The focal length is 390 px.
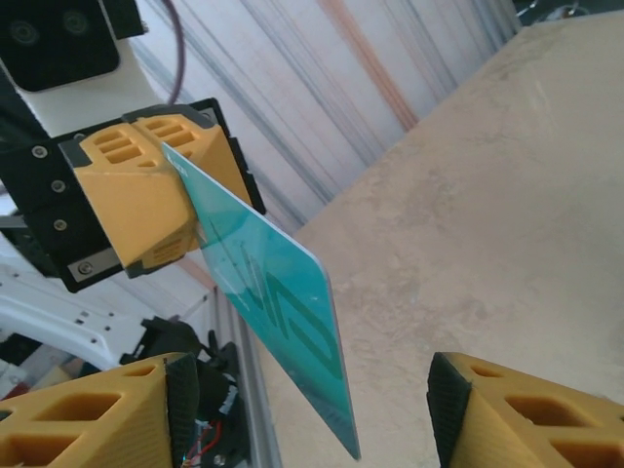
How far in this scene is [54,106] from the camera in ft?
0.513

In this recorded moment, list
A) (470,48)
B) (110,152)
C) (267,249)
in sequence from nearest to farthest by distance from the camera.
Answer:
(267,249), (110,152), (470,48)

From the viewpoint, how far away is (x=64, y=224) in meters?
0.166

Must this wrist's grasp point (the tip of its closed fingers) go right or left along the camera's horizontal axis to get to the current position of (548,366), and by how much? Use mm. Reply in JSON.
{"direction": "right", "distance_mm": 183}

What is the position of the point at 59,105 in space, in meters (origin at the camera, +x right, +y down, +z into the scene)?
(-0.103, -0.052, 0.158)

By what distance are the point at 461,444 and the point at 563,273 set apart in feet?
1.062

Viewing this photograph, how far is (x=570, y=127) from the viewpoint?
1.478 ft

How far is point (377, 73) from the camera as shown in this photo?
72.3 centimetres

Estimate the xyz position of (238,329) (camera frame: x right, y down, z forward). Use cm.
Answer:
(-11.7, 16.0, 63.1)

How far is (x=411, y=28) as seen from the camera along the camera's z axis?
70.5 cm

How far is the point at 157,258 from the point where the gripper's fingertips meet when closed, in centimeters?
7.5

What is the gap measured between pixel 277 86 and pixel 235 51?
0.091 m

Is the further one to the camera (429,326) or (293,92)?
(293,92)

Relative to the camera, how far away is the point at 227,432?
462 mm

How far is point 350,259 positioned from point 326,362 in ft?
1.611

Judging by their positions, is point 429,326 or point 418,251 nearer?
point 429,326

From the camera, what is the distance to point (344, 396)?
71 millimetres

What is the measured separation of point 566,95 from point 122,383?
0.595 metres

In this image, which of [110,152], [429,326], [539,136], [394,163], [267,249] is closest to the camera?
[267,249]

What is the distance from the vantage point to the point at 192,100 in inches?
26.01

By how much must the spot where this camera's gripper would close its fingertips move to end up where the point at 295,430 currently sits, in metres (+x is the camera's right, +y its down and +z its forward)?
(-0.016, 0.180, 0.316)

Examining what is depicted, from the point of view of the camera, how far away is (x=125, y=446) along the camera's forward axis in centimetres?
6.2

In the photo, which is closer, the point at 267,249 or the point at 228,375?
the point at 267,249

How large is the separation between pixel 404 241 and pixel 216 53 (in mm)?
442

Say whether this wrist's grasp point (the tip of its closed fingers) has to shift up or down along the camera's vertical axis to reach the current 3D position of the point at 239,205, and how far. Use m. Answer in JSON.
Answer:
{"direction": "up", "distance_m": 0.039}

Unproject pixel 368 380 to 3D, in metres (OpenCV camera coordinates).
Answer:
(0.060, 0.153, 0.393)

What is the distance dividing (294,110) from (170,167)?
63.3 centimetres
